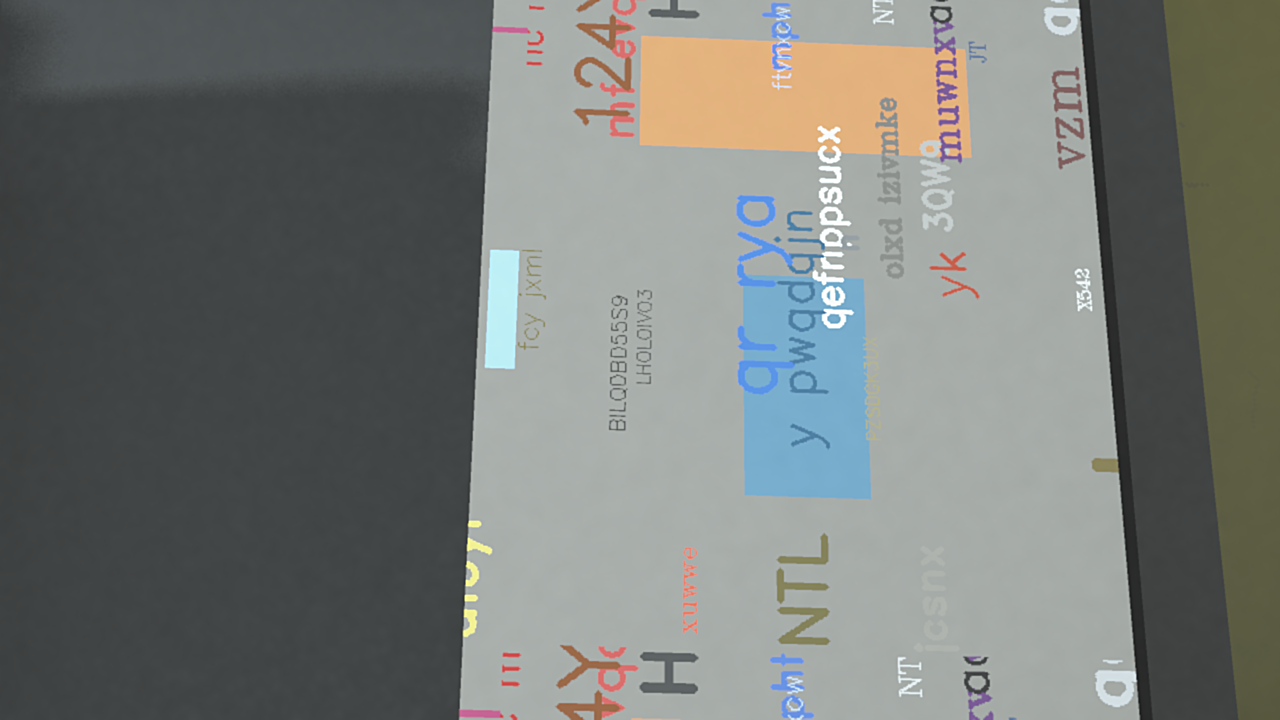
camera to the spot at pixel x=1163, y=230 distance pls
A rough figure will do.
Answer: 0.32 m.
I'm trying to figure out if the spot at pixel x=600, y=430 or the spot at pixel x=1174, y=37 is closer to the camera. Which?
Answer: The spot at pixel x=600, y=430.
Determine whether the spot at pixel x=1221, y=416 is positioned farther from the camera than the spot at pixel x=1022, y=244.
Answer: Yes.
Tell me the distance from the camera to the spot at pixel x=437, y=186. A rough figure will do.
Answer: 0.40 m.
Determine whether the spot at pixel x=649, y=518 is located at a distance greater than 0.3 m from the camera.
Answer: No.
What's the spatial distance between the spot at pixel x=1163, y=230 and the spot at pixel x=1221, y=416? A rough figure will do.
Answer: 0.08 m.
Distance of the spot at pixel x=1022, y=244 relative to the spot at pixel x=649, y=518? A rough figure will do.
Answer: 0.05 m.
